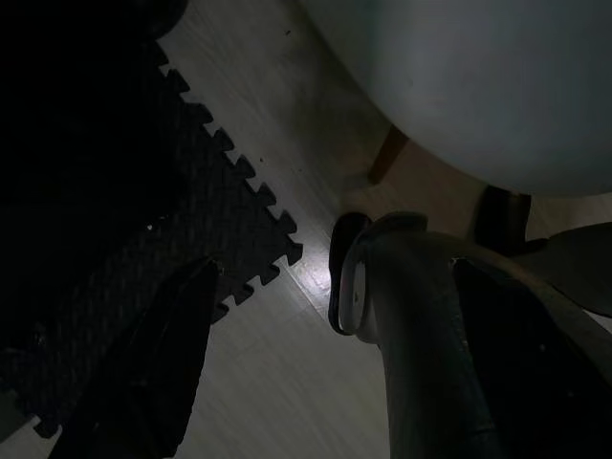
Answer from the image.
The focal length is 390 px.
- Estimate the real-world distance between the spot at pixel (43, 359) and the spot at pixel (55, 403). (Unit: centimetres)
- Around 7.8 centimetres.
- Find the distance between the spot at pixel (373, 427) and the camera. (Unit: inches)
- That's 26.4 inches.
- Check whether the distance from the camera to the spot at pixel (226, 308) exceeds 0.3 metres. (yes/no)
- yes
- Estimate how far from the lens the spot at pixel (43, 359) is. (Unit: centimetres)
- It's 66.6 centimetres away.
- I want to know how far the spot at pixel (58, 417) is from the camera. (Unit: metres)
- I'd estimate 0.668 metres.
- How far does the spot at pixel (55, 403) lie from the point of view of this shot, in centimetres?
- Estimated at 66.4 centimetres.
